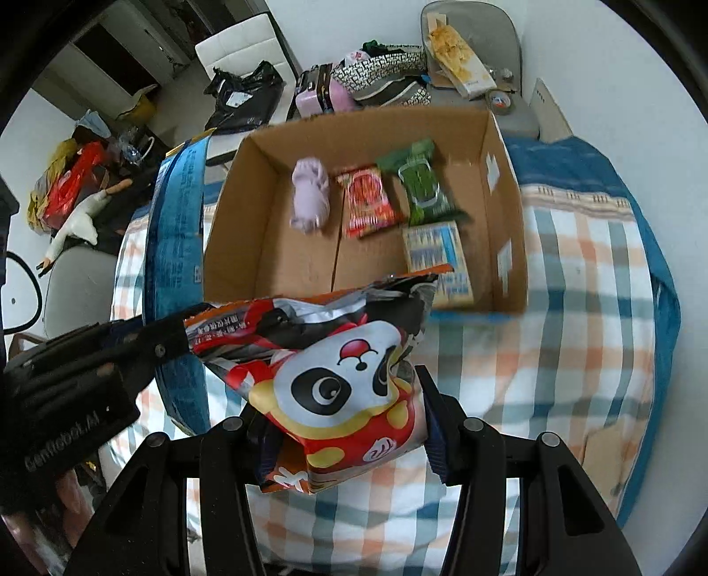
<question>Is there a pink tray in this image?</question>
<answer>no</answer>
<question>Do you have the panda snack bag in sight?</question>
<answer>yes</answer>
